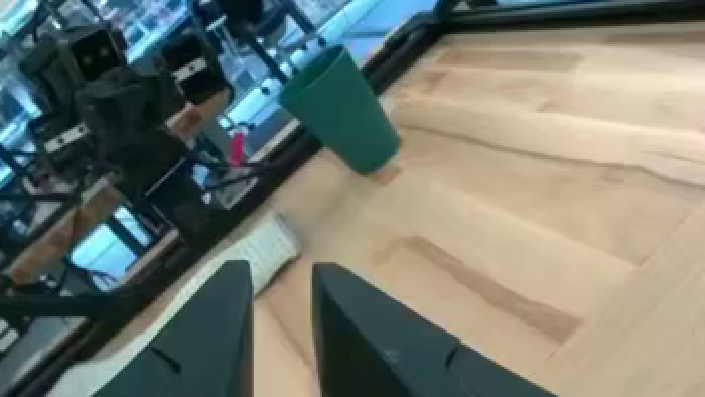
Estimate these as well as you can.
What's the camera's distance to the spot at pixel column 581, row 29, in centimetres?
=> About 58.6 cm
How far from the spot at pixel column 581, row 29 is the spot at pixel column 184, row 275, in centimetres?
=> About 48.2 cm
Which of the spot at pixel column 188, row 200 and the spot at pixel column 301, row 337 is the camera farther from?
=> The spot at pixel column 188, row 200
Which lies at the greater depth: the spot at pixel column 387, row 101 or the spot at pixel column 347, row 131?
=> The spot at pixel column 387, row 101
